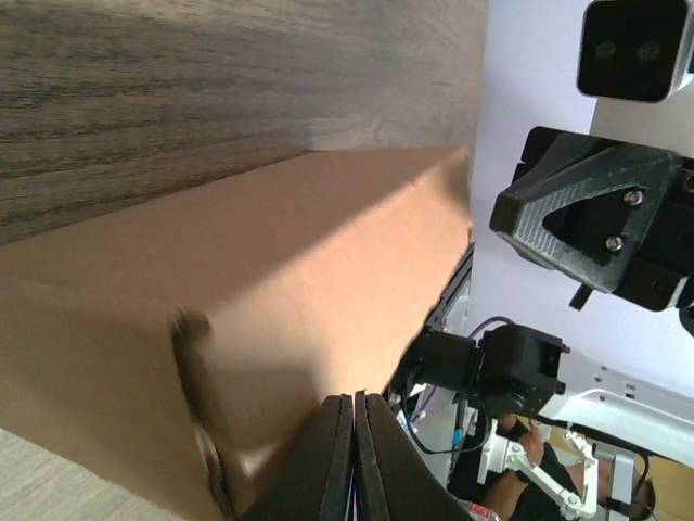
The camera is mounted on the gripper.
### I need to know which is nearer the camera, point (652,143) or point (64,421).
point (64,421)

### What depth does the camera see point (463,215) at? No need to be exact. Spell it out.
twenty centimetres

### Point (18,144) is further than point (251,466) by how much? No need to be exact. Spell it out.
four centimetres

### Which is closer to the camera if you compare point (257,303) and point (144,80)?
point (257,303)

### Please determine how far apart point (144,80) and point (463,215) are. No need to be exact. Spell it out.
fourteen centimetres

